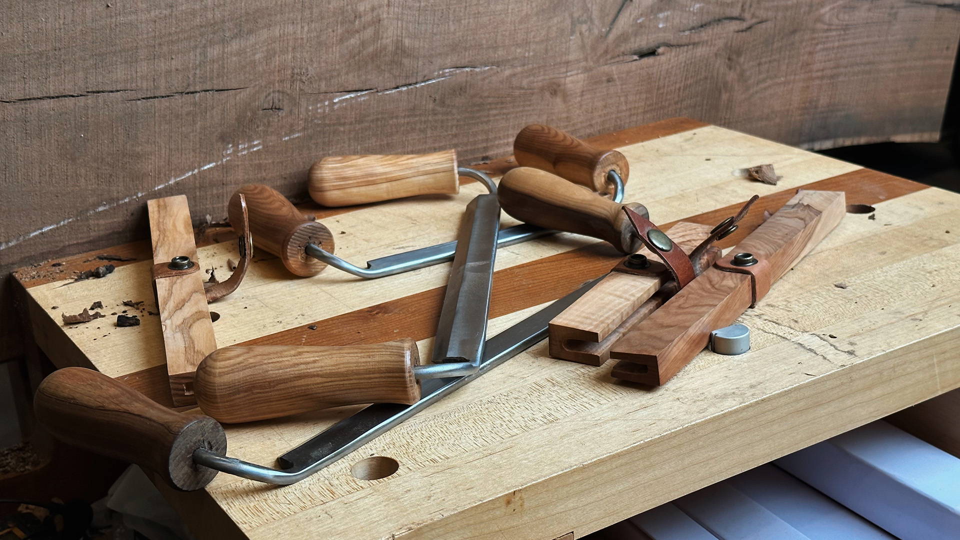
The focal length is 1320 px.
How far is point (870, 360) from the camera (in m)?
0.786
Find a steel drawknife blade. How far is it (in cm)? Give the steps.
Pixel: (389, 413)
Opposite edges: (230, 474), (599, 278)
Span in pixels = √((599 − 230)² + (474 − 278)²) = 418 px
True span ≈ 23.0 cm
Distance = focal length × true span / span in pixels = 1320 × 23.0 / 418 = 72.6 cm
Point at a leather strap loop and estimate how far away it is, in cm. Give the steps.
Pixel: (665, 256)
Opposite edges: (624, 207), (691, 281)
Span in pixels = √((691 − 624)² + (281 − 207)²) = 100 px
True span ≈ 6.3 cm
Distance = focal length × true span / span in pixels = 1320 × 6.3 / 100 = 83.2 cm
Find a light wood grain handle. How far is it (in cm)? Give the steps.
Pixel: (303, 378)
Opposite edges: (194, 387), (413, 370)
Span in pixels = √((413 − 194)² + (387 − 370)²) = 220 px
True span ≈ 12.1 cm
Distance = focal length × true span / span in pixels = 1320 × 12.1 / 220 = 72.6 cm
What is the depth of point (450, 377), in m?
0.770
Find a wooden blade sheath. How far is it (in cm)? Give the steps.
Pixel: (725, 290)
Opposite edges: (617, 377), (842, 192)
Span in pixels = √((842 − 617)² + (377 − 192)²) = 291 px
True span ≈ 18.1 cm
Distance = focal length × true span / span in pixels = 1320 × 18.1 / 291 = 82.1 cm
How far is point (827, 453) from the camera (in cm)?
89.9
